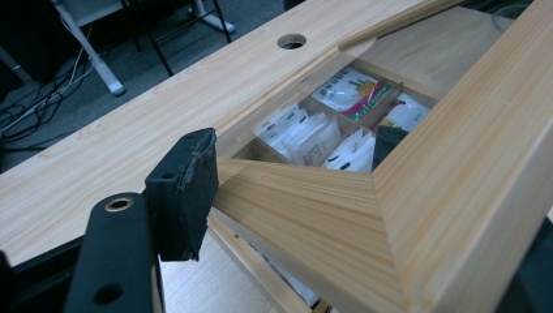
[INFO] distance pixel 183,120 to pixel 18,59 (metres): 1.88
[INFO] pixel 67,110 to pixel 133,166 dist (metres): 1.56
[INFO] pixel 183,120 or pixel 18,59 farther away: pixel 18,59
